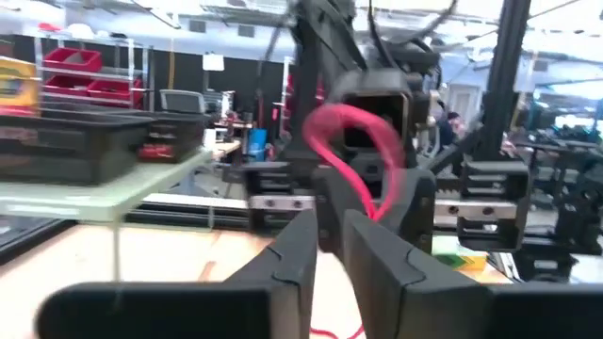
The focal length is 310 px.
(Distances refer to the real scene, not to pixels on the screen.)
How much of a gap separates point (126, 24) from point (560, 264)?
460.4cm

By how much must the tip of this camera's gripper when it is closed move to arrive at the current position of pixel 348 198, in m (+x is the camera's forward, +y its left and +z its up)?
(0.070, -0.016, 0.004)

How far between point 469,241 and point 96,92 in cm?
421.0

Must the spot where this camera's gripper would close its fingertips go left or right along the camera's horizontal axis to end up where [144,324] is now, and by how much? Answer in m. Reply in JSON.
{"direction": "left", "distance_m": 0.029}

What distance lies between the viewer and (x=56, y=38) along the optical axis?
347.4 centimetres

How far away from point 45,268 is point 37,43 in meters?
4.428

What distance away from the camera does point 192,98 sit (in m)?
2.557

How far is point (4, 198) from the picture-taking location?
0.211 metres

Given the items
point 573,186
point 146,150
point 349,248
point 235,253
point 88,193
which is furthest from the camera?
point 573,186

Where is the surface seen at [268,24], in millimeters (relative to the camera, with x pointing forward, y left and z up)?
(3791, 438, 1838)

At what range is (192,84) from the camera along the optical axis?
11.670ft

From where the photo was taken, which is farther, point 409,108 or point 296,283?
point 409,108

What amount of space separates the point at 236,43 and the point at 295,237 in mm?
4088

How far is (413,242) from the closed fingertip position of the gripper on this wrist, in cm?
9.3

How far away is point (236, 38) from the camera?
3.753 m

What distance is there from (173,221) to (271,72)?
330.3 cm

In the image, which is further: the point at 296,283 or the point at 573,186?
the point at 573,186

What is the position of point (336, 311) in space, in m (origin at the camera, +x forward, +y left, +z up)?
(0.364, -0.039, -0.167)

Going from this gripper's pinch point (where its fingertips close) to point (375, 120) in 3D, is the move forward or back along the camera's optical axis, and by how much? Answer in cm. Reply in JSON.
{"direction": "forward", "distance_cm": 9.3}

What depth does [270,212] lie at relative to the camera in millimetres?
225

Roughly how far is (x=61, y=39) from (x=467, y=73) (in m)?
4.883

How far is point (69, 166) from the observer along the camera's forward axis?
242 mm

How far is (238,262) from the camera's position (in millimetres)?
454

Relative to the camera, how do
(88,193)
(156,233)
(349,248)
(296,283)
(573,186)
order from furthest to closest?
1. (573,186)
2. (156,233)
3. (88,193)
4. (349,248)
5. (296,283)

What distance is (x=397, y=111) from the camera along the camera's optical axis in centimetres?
19.8

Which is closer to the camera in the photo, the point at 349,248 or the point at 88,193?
the point at 349,248

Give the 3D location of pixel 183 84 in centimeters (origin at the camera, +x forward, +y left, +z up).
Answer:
(355.5, 141.4, 102.9)
